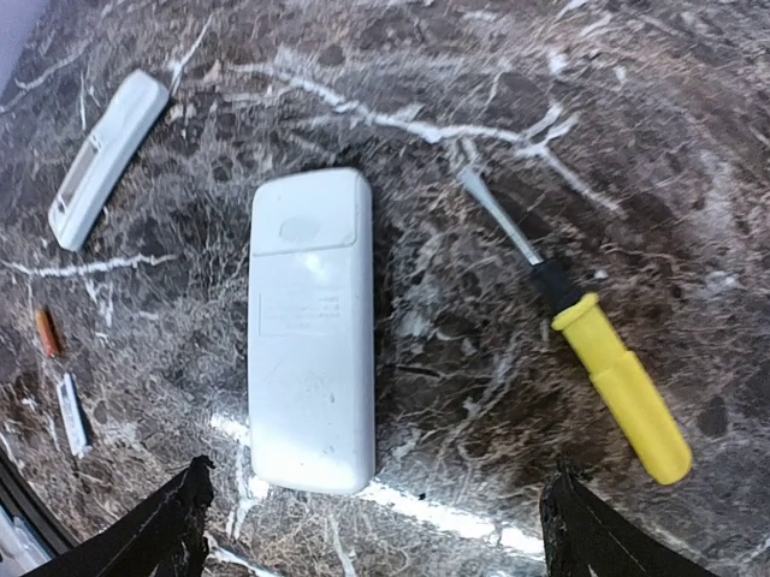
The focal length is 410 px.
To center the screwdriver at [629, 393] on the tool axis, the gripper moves 8.8cm right and 0.3cm up.
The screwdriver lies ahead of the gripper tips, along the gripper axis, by 3.2cm.
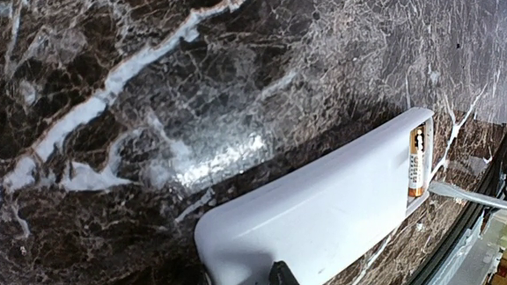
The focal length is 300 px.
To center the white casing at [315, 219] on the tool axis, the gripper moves 2.6cm right and 1.5cm up.
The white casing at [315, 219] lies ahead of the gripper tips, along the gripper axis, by 1.2cm.
